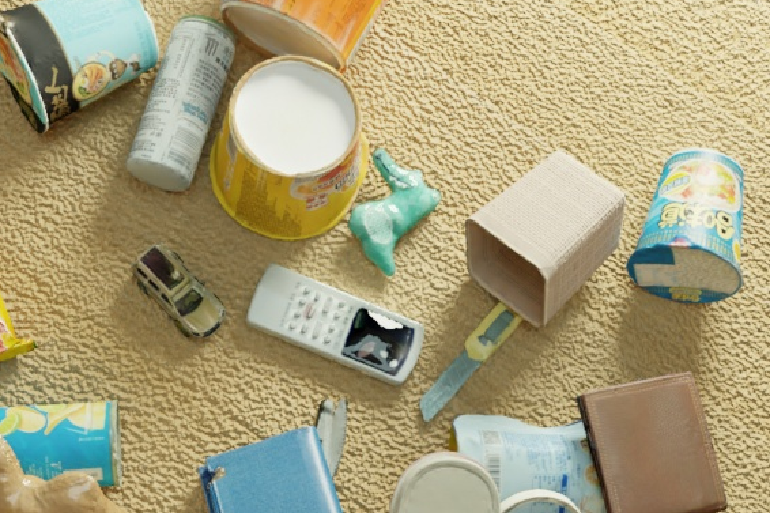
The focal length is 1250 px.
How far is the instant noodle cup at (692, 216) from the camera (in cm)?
108.3
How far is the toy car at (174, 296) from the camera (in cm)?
104.8
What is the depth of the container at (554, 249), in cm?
105.7
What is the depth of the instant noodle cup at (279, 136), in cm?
105.2
